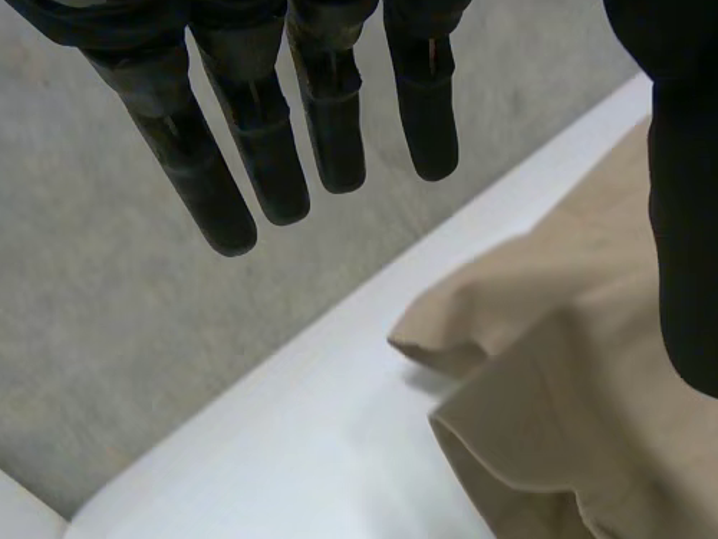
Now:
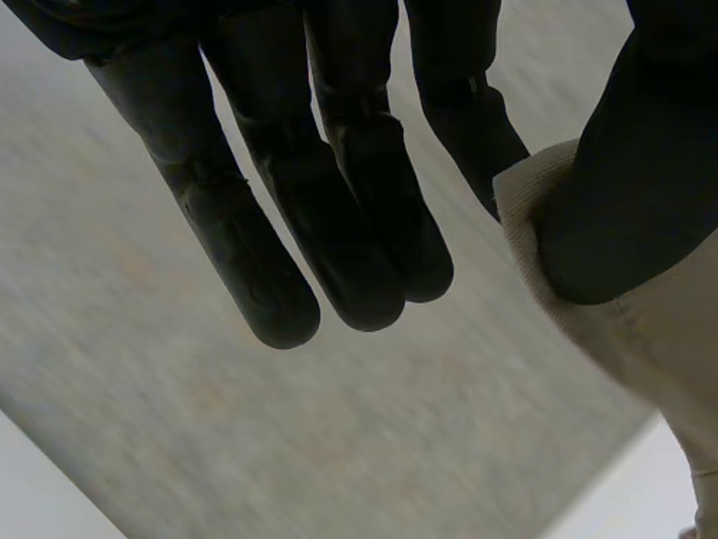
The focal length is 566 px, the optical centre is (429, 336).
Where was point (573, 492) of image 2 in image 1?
[329, 301]
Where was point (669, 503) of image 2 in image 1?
[399, 311]
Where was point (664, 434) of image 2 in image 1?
[420, 256]
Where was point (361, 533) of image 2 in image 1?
[95, 315]
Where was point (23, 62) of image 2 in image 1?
out of view
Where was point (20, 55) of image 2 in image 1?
out of view
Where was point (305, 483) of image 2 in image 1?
[27, 253]
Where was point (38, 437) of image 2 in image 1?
out of view
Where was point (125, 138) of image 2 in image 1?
out of view
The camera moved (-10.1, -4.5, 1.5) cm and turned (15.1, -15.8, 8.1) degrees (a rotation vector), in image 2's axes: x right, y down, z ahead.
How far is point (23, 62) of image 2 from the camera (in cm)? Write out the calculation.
Same point in image 1: out of view, so can't triangulate
Estimated depth ≈ 67.0 cm
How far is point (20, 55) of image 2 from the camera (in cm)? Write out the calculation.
Same point in image 1: out of view, so can't triangulate
Estimated depth ≈ 67.0 cm
